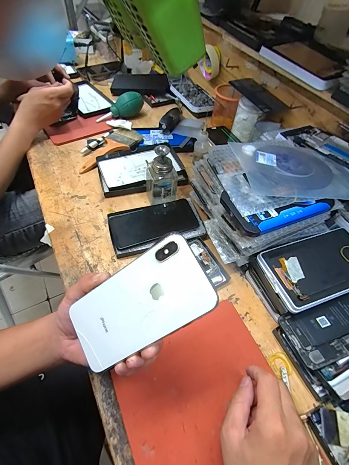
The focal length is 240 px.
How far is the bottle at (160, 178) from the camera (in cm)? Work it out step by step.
Endpoints: (162, 144), (162, 203)
Physical span ≈ 11.6 cm
Apparent span = 203 − 144 = 59 px
Depth = focal length × physical span / apparent span = 240 × 11.6 / 59 = 47.2 cm
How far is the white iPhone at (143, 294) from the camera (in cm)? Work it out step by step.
Endpoints: (78, 338), (201, 266)
Physical span ≈ 12.6 cm
Apparent span = √((201 − 78)² + (338 − 266)²) = 143 px
Depth = focal length × physical span / apparent span = 240 × 12.6 / 143 = 21.1 cm
